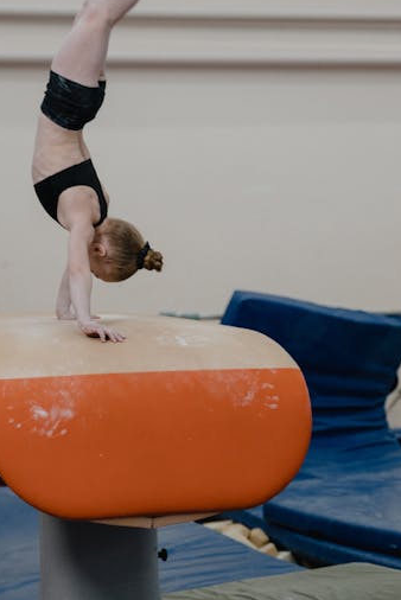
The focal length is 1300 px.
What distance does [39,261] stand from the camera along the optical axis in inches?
274

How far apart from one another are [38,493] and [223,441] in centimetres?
38

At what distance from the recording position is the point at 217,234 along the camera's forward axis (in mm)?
7238

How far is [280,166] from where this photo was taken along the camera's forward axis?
288 inches

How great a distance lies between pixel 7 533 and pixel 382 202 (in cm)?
366

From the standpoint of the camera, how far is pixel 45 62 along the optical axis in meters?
6.91

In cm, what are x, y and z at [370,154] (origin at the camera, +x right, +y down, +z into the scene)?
(98, -83, 746)

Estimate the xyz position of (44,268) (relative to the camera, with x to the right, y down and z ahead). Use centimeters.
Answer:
(-84, -17, 696)

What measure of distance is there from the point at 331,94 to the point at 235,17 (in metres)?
0.72

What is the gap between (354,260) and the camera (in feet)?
24.4

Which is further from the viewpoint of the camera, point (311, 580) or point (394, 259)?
point (394, 259)

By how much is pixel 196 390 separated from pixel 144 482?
0.20 meters

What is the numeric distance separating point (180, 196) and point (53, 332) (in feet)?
14.5

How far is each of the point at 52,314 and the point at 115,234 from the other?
37 centimetres

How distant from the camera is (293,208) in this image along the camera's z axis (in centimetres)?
735

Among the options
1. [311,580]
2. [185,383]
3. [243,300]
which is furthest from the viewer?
[243,300]

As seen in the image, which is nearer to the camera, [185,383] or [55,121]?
[185,383]

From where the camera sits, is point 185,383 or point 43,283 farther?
point 43,283

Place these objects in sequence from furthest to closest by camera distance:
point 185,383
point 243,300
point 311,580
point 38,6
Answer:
point 38,6
point 243,300
point 311,580
point 185,383

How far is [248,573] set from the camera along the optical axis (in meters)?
4.00

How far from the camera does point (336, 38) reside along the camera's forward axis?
738cm

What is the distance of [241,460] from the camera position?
2.58m

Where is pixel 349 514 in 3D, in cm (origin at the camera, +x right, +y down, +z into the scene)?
(49, 71, 440)
